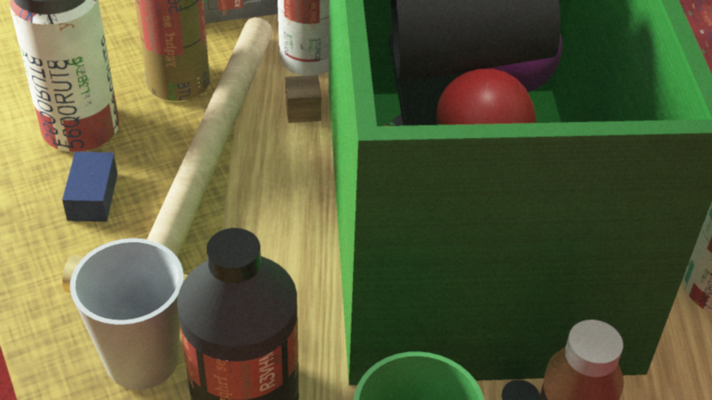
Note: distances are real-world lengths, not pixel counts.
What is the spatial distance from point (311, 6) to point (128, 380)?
347 mm

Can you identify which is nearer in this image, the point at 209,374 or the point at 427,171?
the point at 427,171

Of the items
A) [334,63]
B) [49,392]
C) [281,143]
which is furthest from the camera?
[281,143]

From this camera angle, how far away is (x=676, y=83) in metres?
0.638

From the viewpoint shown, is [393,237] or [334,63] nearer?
[393,237]

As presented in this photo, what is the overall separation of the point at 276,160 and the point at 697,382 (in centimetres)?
35.6

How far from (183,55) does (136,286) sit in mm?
234

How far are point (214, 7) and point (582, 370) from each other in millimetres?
520

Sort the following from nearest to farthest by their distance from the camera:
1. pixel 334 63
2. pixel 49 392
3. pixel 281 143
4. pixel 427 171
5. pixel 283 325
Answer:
1. pixel 427 171
2. pixel 283 325
3. pixel 49 392
4. pixel 334 63
5. pixel 281 143

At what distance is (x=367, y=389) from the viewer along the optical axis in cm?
64.3

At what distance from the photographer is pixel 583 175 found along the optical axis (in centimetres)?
59.6

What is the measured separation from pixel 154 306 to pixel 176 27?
0.242m

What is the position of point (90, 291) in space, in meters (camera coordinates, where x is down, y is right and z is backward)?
(0.058, -0.168, -0.696)

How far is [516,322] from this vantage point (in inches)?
27.04

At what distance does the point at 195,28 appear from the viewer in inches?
34.21

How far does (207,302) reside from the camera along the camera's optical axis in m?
0.620

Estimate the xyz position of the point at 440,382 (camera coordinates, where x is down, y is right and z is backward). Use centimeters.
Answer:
(10.9, 5.1, -65.9)

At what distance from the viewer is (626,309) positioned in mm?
684

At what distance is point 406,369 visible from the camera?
25.79 inches

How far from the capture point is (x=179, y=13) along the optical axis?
84.9cm

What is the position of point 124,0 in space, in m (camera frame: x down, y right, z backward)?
(-0.184, -0.213, -1.013)

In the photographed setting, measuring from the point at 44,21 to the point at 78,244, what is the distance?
16.2cm
